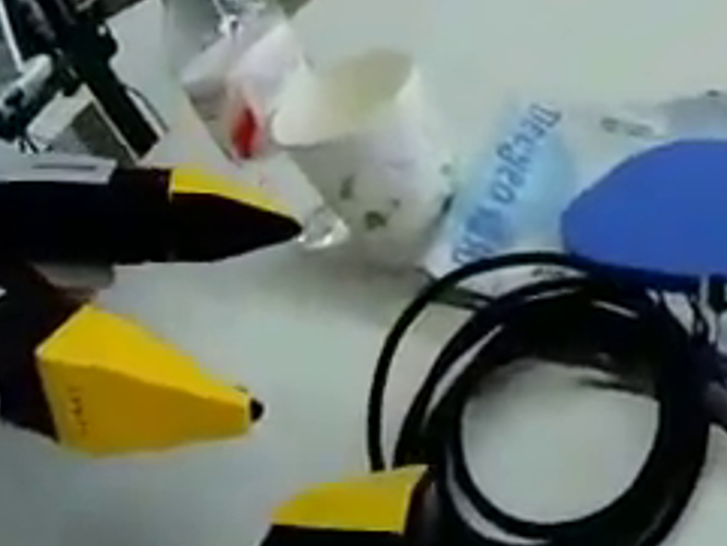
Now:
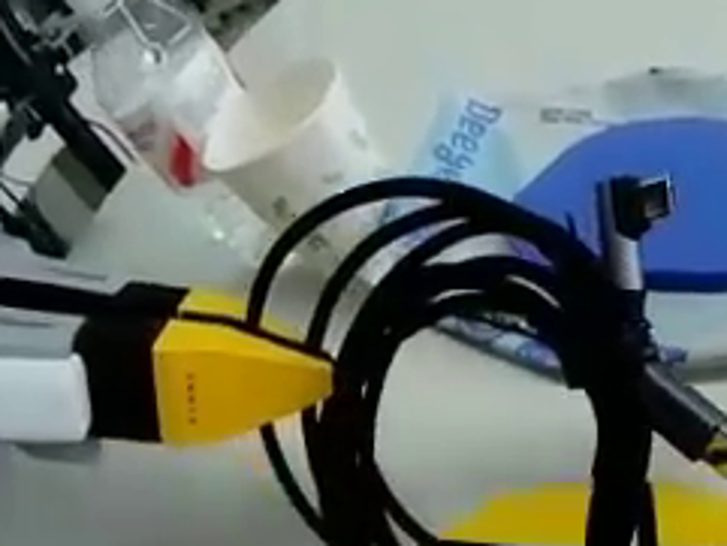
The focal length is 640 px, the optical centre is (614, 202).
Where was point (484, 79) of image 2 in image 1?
[545, 84]
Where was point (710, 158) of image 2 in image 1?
out of view
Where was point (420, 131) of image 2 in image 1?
[485, 128]
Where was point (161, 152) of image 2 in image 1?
[225, 122]
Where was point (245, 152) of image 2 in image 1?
[316, 131]
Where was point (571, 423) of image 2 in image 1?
[621, 414]
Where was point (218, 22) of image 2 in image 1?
hidden
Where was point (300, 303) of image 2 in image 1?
[347, 283]
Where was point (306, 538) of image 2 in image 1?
hidden
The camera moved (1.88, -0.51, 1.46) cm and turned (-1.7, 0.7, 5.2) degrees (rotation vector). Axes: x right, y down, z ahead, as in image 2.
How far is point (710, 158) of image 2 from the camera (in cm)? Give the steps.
In image 1: out of view, so can't triangulate
Estimated depth ≈ 23.0 cm
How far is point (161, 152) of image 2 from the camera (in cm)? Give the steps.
In image 1: (225, 122)
Lens distortion: too large to triangulate
Estimated depth ≈ 23.0 cm
